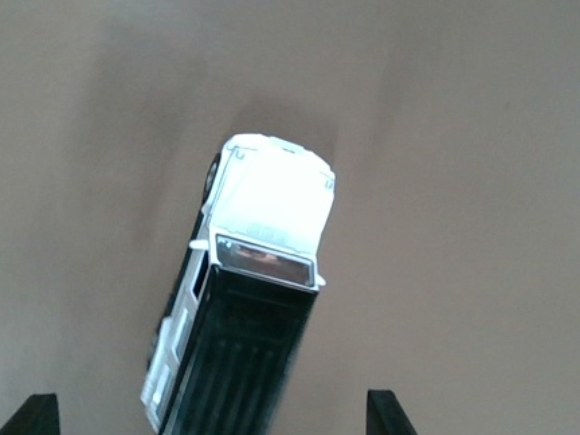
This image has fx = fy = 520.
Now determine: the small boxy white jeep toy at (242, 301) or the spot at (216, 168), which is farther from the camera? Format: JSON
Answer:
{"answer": "spot at (216, 168)"}
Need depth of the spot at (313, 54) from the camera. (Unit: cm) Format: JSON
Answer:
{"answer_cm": 23.1}
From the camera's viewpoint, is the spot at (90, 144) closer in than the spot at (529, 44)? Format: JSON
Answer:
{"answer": true}
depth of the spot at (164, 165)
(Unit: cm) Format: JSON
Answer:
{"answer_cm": 22.1}
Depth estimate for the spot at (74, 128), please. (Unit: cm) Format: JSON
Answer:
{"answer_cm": 20.8}
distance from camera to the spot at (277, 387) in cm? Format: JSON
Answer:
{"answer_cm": 19.6}
